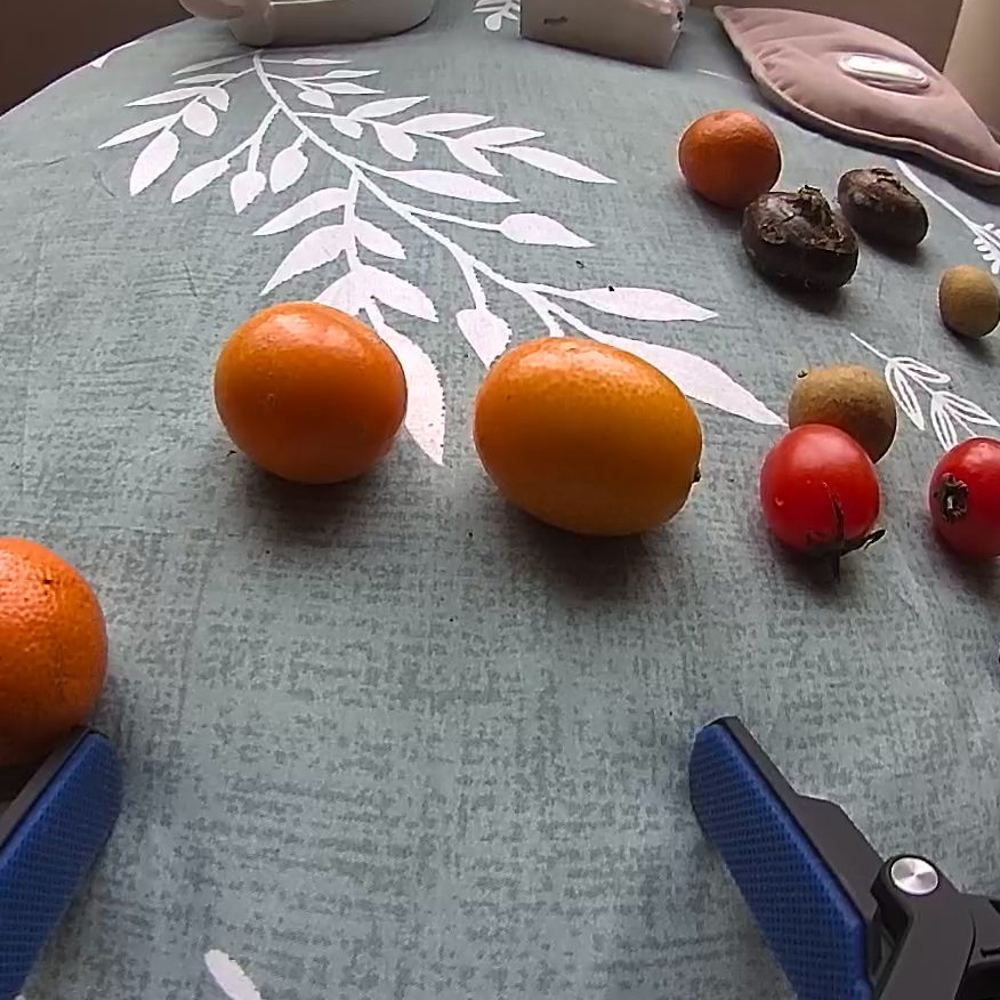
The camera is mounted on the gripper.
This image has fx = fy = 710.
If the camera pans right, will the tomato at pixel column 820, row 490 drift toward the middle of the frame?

yes

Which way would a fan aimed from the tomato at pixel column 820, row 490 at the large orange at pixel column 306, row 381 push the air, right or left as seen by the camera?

left

